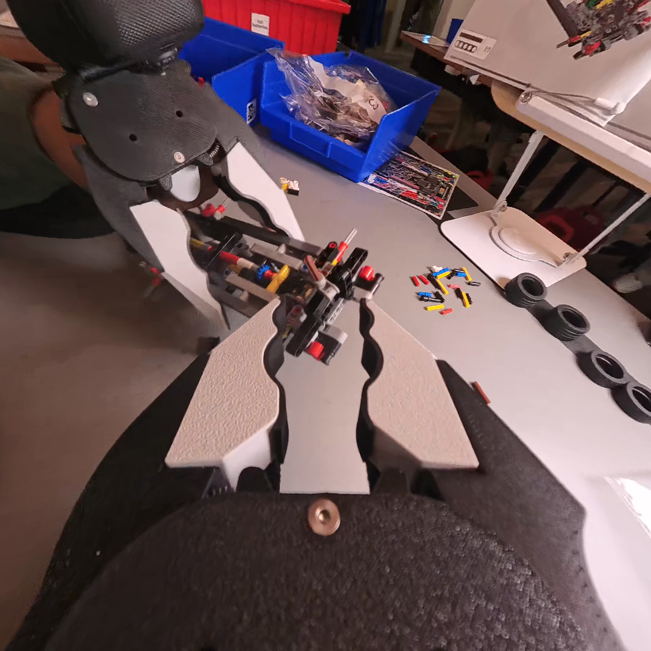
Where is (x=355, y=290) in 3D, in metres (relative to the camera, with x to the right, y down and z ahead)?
(0.020, -0.024, 0.182)

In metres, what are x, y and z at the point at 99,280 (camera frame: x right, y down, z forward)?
(-0.220, -0.044, 0.266)

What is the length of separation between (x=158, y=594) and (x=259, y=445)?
0.030 meters

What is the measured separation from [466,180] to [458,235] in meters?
0.219

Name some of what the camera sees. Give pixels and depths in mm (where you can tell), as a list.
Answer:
- grey table (350, 222)
- sticker sheet (412, 183): 505 mm

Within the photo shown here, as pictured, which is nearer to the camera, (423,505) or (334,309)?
(423,505)

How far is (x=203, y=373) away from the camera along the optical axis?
0.086m

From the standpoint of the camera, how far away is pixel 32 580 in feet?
0.493

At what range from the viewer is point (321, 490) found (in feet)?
0.658

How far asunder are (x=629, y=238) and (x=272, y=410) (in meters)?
2.553

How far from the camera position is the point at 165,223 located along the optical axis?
0.565 ft

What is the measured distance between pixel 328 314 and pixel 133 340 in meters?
0.181

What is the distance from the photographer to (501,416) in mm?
263

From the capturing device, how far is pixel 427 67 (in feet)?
5.703

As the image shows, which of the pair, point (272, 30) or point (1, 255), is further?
point (272, 30)

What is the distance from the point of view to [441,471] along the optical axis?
6.1 cm

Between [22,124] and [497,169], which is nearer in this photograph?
[22,124]

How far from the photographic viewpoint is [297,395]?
23.7cm
